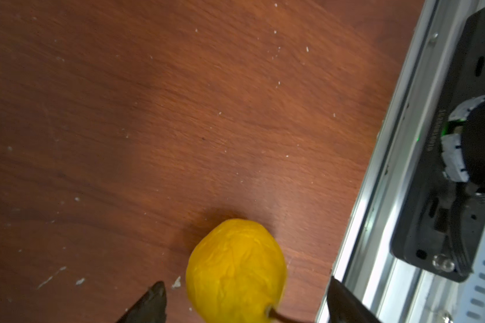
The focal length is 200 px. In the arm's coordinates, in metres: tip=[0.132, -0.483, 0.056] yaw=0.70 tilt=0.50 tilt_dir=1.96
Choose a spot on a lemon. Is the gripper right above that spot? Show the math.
Lemon: at (236, 268)
Going straight down, the gripper lands at: (245, 285)
Gap right in the image ≈ -0.005 m
Gap up in the image ≈ 0.007 m
Image right, in the arm's axes = (cos(yaw), sin(yaw)) = (cos(0.70), sin(0.70)) = (0.765, 0.644)
Image up, in the arm's axes = (-sin(yaw), cos(yaw)) = (-0.644, 0.765)
Move = gap right × image right + gap up × image up = -0.005 × (0.765, 0.644) + 0.007 × (-0.644, 0.765) = (-0.008, 0.002) m
New position = tip + move = (0.132, -0.483) + (-0.008, 0.002) = (0.124, -0.481) m
Distance to move = √((-0.008)² + 0.002²) = 0.008 m
Lined up (within 0.02 m)? 0.008 < 0.02, so yes
